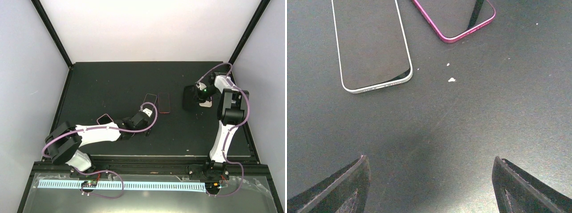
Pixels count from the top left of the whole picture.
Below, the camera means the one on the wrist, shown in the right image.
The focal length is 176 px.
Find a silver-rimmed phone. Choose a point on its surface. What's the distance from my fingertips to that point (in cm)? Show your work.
Where the fingertips would meet: at (431, 168), depth: about 9.6 cm
Silver-rimmed phone: at (371, 44), depth: about 19.0 cm
Forward = object depth - fingertip depth = 19.0 - 9.6 = 9.4 cm
Right of the fingertips: about -6.4 cm
Down from the fingertips: about -10.2 cm
Total distance = sqrt(forward^2 + right^2 + down^2) = sqrt(9.4^2 + (-6.4)^2 + (-10.2)^2) = 15.3 cm
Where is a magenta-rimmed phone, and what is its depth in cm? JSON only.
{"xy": [456, 18], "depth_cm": 19.3}
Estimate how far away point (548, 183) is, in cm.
15.2
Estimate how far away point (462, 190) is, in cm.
15.1
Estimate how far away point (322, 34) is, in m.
0.194
